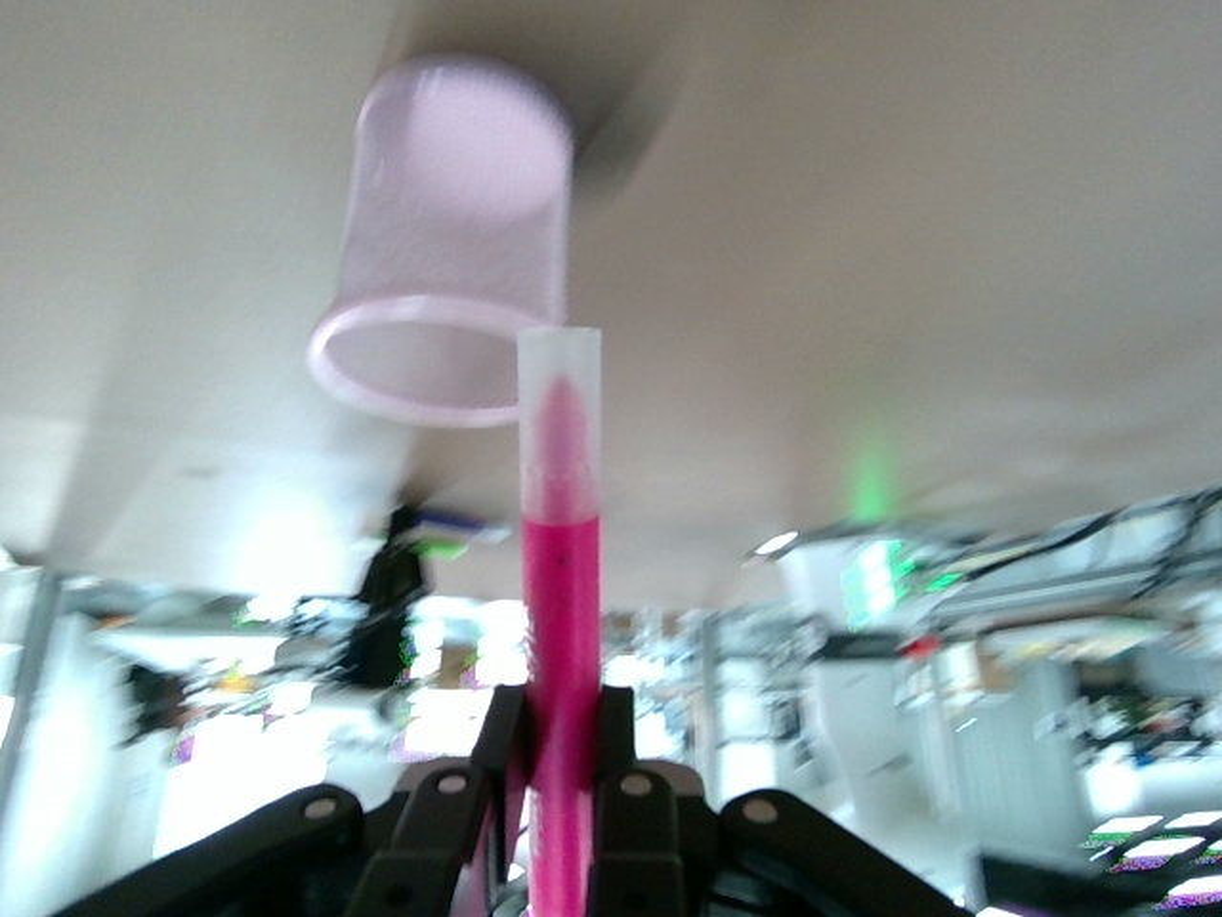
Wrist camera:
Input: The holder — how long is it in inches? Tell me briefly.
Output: The length of the holder is about 5 inches.
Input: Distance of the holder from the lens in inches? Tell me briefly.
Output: The holder lies at roughly 9 inches from the camera.
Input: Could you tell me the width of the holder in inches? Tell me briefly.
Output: The true width of the holder is 3 inches.
